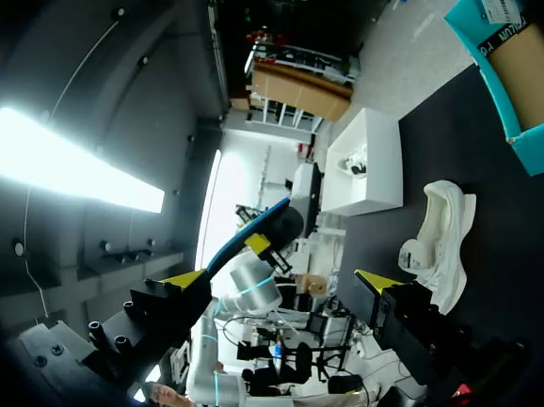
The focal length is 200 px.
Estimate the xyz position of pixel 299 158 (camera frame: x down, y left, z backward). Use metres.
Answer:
(-1.212, -0.735, -5.216)

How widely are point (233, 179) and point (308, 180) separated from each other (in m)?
3.539

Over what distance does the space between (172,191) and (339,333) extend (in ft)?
14.614

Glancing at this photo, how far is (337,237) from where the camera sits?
2.838 meters

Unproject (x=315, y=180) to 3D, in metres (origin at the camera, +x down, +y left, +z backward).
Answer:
(-0.208, -0.400, -1.794)

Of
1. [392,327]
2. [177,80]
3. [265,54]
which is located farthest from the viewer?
[177,80]

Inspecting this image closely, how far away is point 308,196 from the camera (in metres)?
1.797

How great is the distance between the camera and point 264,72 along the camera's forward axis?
2833mm

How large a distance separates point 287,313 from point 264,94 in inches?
144.58

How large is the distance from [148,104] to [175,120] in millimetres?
1154

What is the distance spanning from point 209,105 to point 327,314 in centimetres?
503.8

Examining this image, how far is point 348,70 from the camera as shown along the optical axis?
8.414 ft

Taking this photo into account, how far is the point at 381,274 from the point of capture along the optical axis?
1.762 ft

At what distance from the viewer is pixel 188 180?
4.930 metres

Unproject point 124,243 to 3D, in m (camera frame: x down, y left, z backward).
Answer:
(0.672, 2.475, -2.623)

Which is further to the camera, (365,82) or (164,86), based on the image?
(164,86)

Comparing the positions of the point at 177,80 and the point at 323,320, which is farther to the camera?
the point at 177,80

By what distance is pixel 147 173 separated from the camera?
316.9cm

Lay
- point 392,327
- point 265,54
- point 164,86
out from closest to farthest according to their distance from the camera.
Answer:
point 392,327, point 265,54, point 164,86

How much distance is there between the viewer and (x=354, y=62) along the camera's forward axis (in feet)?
8.248

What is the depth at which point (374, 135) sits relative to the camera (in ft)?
1.690

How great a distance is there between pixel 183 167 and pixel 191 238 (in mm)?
1829

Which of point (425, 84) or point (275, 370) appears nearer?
point (425, 84)
